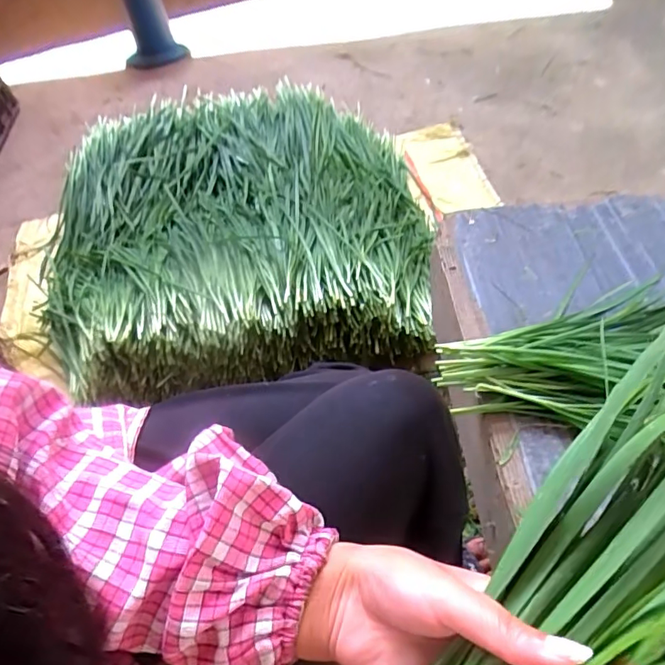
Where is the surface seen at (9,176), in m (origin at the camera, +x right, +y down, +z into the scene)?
(-0.891, -0.430, 1.361)

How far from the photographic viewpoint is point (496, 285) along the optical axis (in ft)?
1.938

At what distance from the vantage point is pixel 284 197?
0.968 meters

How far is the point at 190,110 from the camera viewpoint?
120.5 cm

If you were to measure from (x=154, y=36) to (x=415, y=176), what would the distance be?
0.957 m

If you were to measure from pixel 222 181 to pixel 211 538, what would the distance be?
0.906 m

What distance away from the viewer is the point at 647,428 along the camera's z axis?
0.732 feet

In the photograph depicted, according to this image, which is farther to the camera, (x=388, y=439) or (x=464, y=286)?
(x=464, y=286)

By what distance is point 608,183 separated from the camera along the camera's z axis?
3.885ft

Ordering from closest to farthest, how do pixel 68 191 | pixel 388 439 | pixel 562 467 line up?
pixel 562 467, pixel 388 439, pixel 68 191

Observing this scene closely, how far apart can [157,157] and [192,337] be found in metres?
0.506

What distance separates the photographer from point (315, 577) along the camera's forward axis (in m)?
0.228

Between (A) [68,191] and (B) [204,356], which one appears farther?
(A) [68,191]

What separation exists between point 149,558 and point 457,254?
52.5 centimetres

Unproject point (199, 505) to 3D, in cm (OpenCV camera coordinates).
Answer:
(-6.2, 8.1, 23.0)

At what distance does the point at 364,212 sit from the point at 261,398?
67.6 cm

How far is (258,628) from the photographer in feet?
0.708

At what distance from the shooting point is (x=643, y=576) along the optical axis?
0.190m

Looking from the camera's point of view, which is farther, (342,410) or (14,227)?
(14,227)

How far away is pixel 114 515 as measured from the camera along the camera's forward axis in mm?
235

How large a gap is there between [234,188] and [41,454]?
849mm

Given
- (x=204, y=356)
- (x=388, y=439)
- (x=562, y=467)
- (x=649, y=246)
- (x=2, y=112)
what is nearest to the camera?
(x=562, y=467)

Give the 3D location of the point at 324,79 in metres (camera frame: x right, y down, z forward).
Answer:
(-0.023, -0.738, 1.439)
